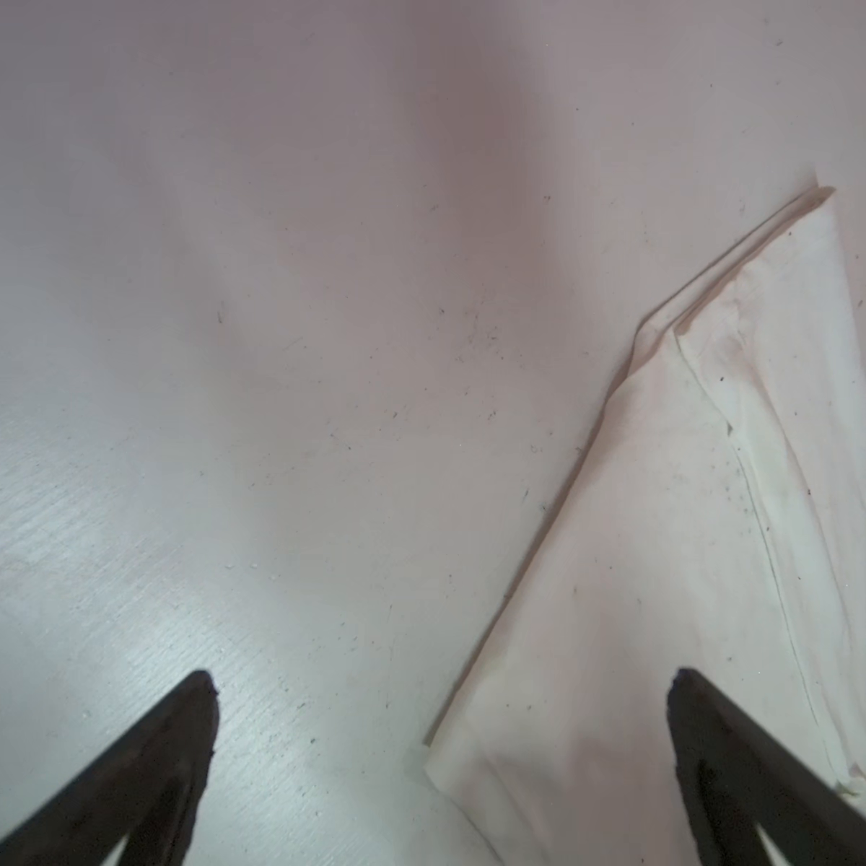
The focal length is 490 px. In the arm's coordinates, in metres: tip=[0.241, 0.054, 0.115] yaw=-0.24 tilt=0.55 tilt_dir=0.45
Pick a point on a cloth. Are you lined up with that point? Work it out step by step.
Cloth: at (715, 557)
Spot straight below the gripper: (320, 531)
Gap right in the picture ≈ 0.232 m
Gap up in the picture ≈ -0.048 m
Picture right, in the arm's axes = (cos(yaw), sin(yaw)) = (cos(-0.24), sin(-0.24)) = (0.971, -0.238)
Picture up, in the arm's axes = (-sin(yaw), cos(yaw)) = (0.238, 0.971)
Move = gap right * picture right + gap up * picture up = 0.232 * (0.971, -0.238) + (-0.048) * (0.238, 0.971) = (0.214, -0.102) m
Goal = tip + move = (0.241, 0.054) + (0.214, -0.102) = (0.455, -0.048) m
Distance to move = sqrt(0.214^2 + (-0.102)^2) = 0.237 m
Lined up (within 0.02 m)? 0.237 >= 0.02, so no
